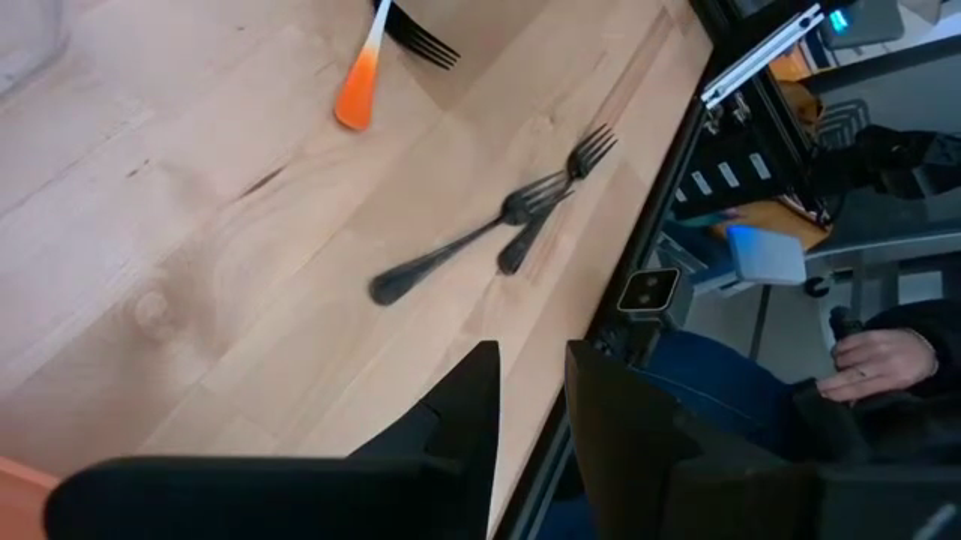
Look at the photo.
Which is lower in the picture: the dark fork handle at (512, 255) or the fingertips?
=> the fingertips
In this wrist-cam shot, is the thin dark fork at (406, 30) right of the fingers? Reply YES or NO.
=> NO
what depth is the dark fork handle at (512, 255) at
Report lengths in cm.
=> approx. 33.9cm
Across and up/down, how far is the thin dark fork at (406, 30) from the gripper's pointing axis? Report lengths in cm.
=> left: 6.2cm, up: 9.7cm
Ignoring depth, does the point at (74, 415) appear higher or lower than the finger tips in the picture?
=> lower
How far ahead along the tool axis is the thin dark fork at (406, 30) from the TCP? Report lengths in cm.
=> approx. 25.0cm
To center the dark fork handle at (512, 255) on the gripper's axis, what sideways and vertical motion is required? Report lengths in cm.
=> right: 0.8cm, down: 4.7cm
